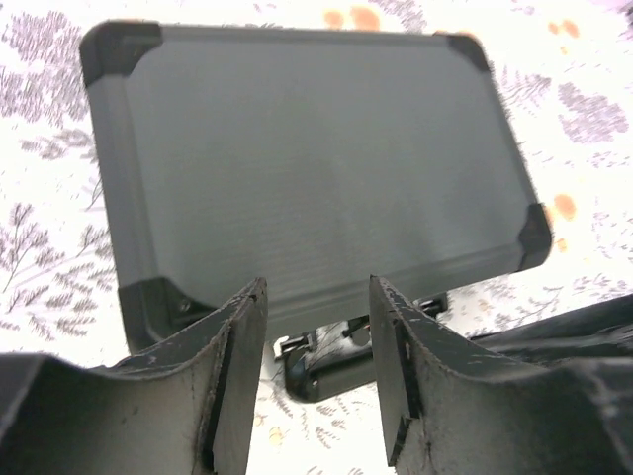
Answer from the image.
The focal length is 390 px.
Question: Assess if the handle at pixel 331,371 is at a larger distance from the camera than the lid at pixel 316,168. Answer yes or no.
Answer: yes

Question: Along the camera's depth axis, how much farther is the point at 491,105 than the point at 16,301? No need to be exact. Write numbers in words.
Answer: sixty-two millimetres

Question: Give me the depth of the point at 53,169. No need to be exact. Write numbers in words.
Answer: two hundred eighty-nine millimetres

